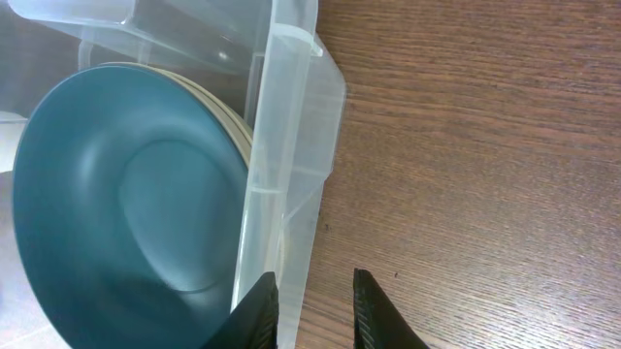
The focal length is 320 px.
Is the container at (243, 45) less than 40 centimeters away from the gripper tips or not?
yes
Compute the distance between the fingertips and the dark teal bowl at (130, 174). Use cm. Number only.
20.7
